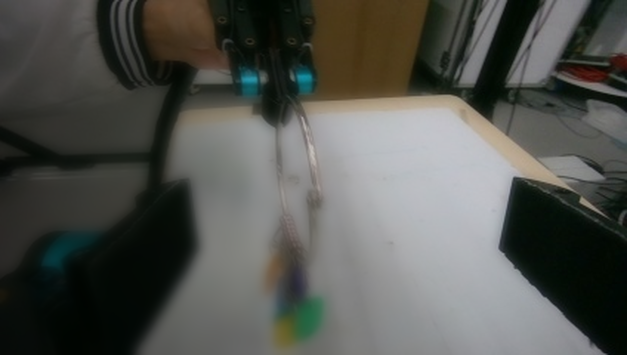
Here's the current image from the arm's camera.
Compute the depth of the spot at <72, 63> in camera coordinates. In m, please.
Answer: 0.28
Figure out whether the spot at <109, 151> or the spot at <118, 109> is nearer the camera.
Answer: spot at <109, 151>
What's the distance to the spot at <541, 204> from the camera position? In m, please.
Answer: 0.08
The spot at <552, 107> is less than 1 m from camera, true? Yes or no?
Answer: no
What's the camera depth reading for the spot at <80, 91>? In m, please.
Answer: 0.30
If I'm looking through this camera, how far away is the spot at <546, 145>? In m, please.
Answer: 1.81
